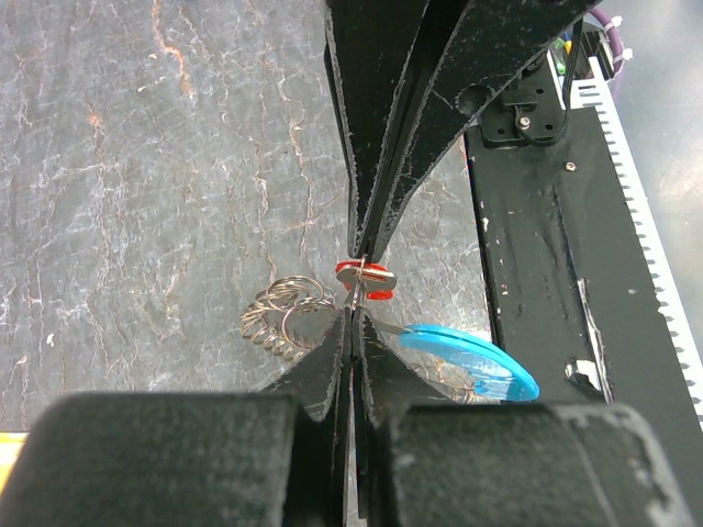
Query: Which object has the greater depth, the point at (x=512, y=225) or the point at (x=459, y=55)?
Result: point at (x=512, y=225)
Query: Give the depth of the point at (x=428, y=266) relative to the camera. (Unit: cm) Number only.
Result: 33.6
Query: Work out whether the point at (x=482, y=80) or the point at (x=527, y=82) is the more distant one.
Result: point at (x=527, y=82)
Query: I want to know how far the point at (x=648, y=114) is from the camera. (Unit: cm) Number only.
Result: 36.7
